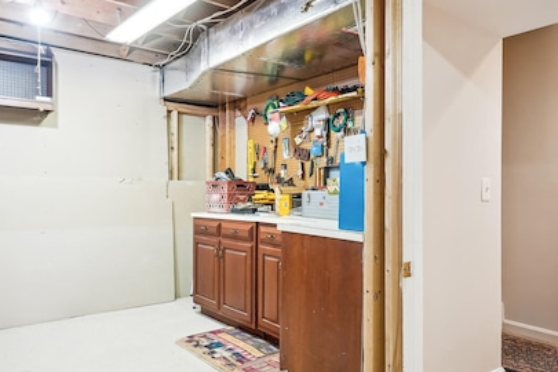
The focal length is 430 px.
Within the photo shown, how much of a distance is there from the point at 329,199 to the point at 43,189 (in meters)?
2.75

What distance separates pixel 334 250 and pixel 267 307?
124 cm

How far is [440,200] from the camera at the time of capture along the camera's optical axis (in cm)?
221

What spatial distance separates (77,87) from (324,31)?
264 cm

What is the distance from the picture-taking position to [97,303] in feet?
13.7

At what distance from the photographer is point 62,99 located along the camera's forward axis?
13.5 feet

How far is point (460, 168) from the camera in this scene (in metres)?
2.33

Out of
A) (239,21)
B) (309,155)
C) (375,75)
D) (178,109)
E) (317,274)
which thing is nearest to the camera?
(375,75)

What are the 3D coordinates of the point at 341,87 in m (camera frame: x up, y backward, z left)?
(0.83, -3.63, -0.52)

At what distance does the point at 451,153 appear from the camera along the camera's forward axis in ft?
7.44

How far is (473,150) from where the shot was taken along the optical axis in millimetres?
2401

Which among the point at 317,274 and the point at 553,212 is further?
the point at 553,212

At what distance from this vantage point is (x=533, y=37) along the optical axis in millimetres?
3407

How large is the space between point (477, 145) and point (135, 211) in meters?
3.32

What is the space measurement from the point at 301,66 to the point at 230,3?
0.75 m

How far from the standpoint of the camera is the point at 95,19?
3494mm

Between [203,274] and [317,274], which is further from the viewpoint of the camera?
[203,274]

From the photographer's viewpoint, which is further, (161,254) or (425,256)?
(161,254)

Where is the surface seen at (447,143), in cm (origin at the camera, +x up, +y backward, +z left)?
(22, -224, -88)

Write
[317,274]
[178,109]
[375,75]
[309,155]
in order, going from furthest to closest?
[178,109], [309,155], [317,274], [375,75]

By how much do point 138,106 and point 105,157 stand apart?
63 centimetres

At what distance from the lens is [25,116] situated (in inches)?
155

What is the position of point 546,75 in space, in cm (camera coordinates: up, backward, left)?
(88, -336, -211)
